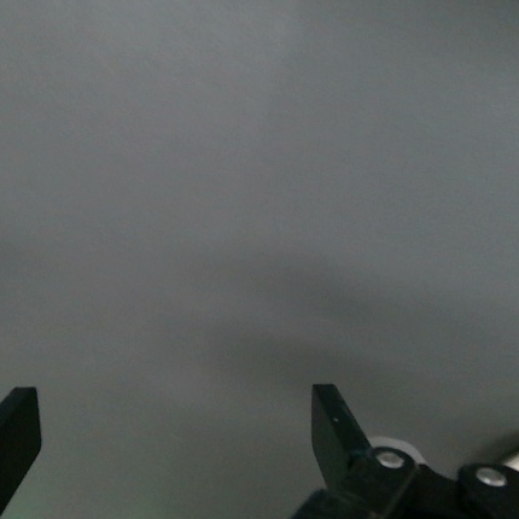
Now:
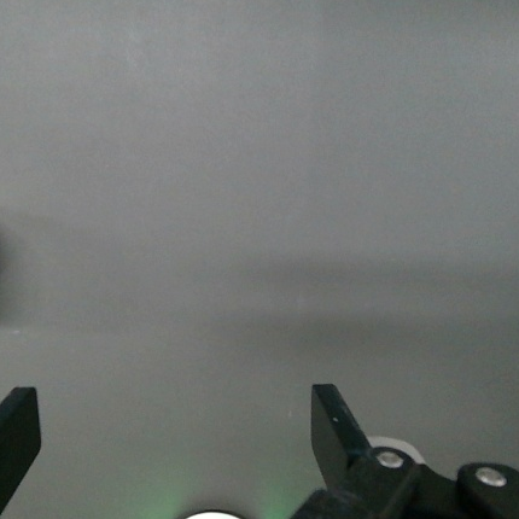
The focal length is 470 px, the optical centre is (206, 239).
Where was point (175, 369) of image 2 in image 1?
[37, 389]
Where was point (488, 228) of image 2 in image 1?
[444, 311]
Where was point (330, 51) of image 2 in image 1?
[303, 45]
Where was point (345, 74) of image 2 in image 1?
[316, 79]
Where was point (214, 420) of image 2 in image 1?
[72, 458]
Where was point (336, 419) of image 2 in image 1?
on the gripper
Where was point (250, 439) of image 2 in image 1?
[110, 490]
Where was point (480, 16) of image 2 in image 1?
[498, 48]
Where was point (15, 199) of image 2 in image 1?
out of view
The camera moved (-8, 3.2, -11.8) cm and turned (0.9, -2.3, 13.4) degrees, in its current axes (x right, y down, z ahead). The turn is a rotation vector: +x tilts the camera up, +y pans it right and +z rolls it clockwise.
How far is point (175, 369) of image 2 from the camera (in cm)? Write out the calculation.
Match in image 1: (37, 389)
Lens distortion: small
Without the rotation = (37, 389) rotated by (-0.9, 2.3, -13.4) degrees = (97, 428)
Parallax in x = 97 - 175 = -78 px
Pixels from centre = 97 - 206 = -109 px
Depth = (focal length × move right - pixels from centre × move ahead) / parallax = (470 × (-8) - (-109) × (-11.8)) / (-78) = (-3760 - 1286.2) / (-78) = -5046.2 / (-78) = 64.7 cm
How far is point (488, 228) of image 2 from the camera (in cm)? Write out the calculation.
Match in image 1: (444, 311)
Lens distortion: small
Without the rotation = (444, 311) rotated by (-0.9, 2.3, -13.4) degrees = (480, 259)
Parallax in y = 259 - 228 = 31 px
Pixels from centre = 259 - 239 = 20 px
Depth = (focal length × move down - pixels from centre × move ahead) / parallax = (470 × 3.2 - 20 × (-11.8)) / 31 = (1504 - (-236)) / 31 = 1740 / 31 = 56.1 cm
